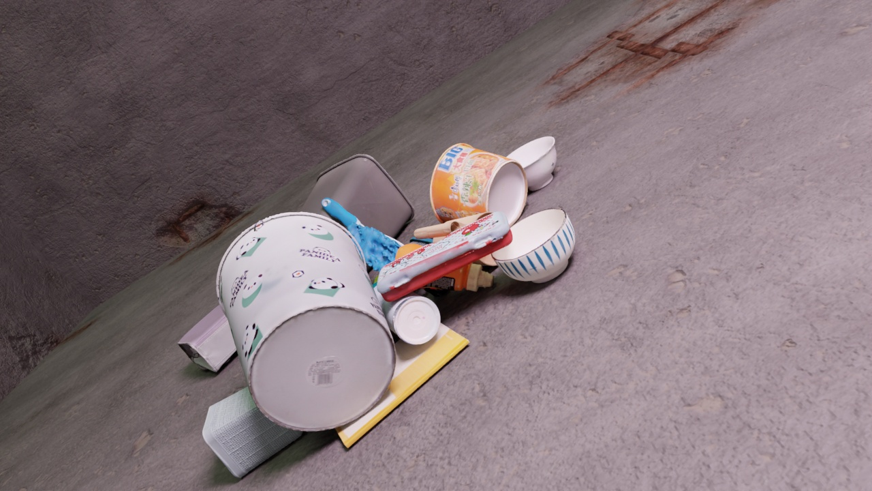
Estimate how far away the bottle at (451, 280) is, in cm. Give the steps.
Edge pixels: (395, 256), (491, 286)
Physical size parallel to the image plane ≈ 15.2 cm
Apparent size = √((491 - 395)² + (286 - 256)²) = 101 px
Focal length ≈ 630 px
Depth = focal length · physical size / apparent size = 630 · 15.2 / 101 = 94.8 cm
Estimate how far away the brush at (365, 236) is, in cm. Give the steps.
Edge pixels: (321, 203), (396, 252)
Physical size parallel to the image plane ≈ 16.1 cm
Apparent size = √((396 - 321)² + (252 - 203)²) = 90 px
Depth = focal length · physical size / apparent size = 630 · 16.1 / 90 = 112.7 cm
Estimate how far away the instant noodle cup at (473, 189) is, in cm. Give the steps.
Edge pixels: (430, 183), (527, 184)
Physical size parallel to the image plane ≈ 16.7 cm
Apparent size = √((527 - 430)² + (184 - 183)²) = 97 px
Depth = focal length · physical size / apparent size = 630 · 16.7 / 97 = 108.5 cm
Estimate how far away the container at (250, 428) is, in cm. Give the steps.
Edge pixels: (234, 476), (300, 431)
Physical size parallel to the image plane ≈ 11.4 cm
Apparent size = √((300 - 234)² + (476 - 431)²) = 80 px
Depth = focal length · physical size / apparent size = 630 · 11.4 / 80 = 89.8 cm
